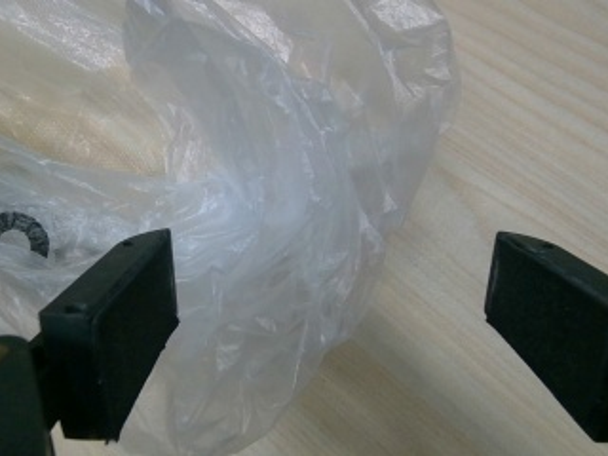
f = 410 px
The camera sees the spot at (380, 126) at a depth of 16.0 cm.
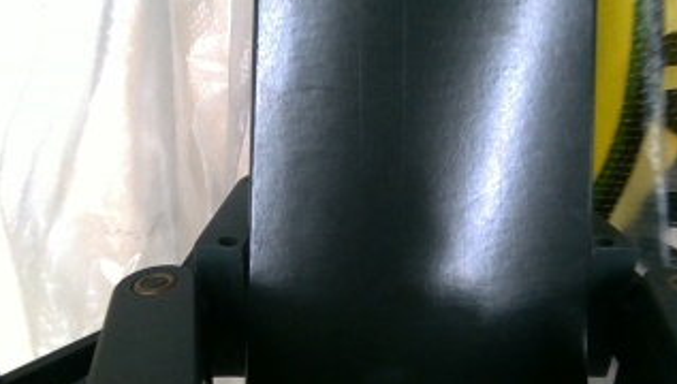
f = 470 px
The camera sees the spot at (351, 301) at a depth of 7.4 cm.
